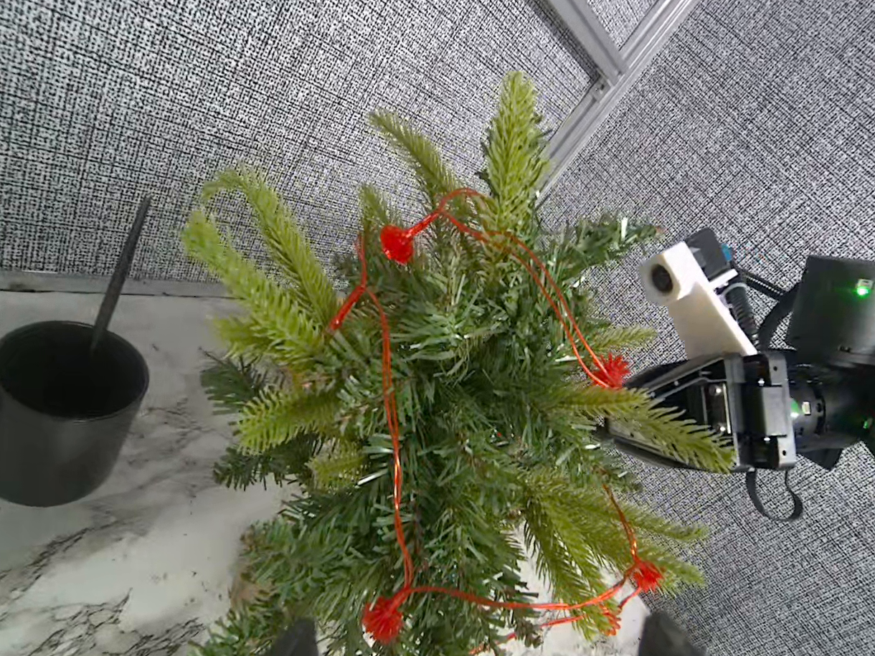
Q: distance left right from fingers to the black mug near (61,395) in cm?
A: 29.6 centimetres left
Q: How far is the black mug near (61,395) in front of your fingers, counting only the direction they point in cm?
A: 23.9 centimetres
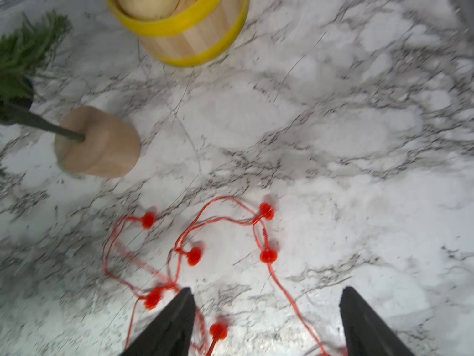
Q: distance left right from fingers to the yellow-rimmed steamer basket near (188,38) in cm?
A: 9.3 centimetres left
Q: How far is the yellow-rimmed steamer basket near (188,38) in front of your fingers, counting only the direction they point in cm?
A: 22.0 centimetres
